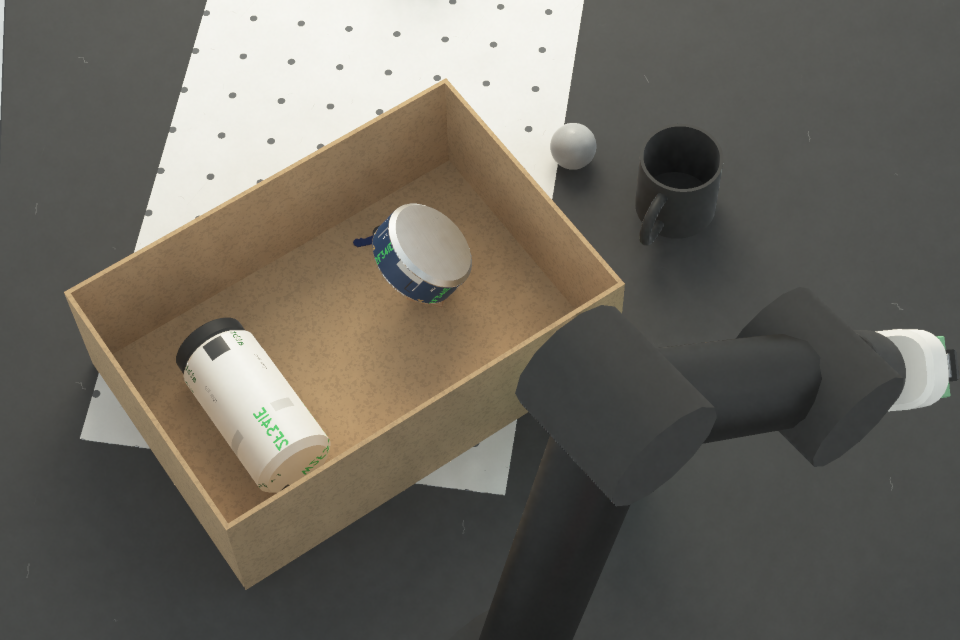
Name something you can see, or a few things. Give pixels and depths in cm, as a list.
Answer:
- jar (252, 404): 152.0 cm

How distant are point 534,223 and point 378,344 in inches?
6.81

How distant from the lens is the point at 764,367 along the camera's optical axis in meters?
1.111

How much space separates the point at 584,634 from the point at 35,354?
543 mm

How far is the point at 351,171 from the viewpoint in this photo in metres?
1.639

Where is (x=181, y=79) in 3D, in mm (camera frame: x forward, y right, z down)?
(1783, -287, -231)

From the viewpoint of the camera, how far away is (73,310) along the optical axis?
1.531 metres

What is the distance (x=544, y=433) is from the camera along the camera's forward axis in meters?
1.584

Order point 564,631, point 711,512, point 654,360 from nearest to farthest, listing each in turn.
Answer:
point 654,360, point 564,631, point 711,512

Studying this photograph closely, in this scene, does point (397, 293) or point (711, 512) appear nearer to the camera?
point (711, 512)

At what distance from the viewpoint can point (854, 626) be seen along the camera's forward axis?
1.492 m

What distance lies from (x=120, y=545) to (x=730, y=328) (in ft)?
1.829

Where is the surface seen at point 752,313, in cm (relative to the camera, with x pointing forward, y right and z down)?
(164.1, 24.1, -0.6)

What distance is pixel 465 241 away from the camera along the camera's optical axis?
5.268ft

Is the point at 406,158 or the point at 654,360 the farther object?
the point at 406,158

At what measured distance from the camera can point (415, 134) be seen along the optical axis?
1.657 metres

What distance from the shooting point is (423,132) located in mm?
1663

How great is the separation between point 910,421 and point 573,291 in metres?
0.309
